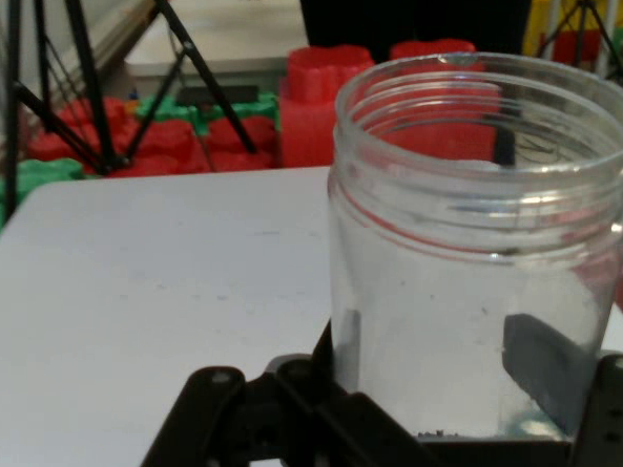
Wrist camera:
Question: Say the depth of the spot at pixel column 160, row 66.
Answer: 130.7 cm

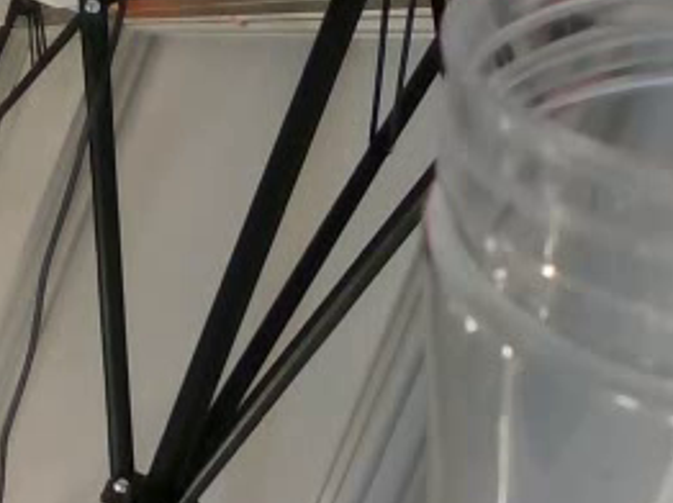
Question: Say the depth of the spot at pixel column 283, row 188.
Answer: 97.0 cm

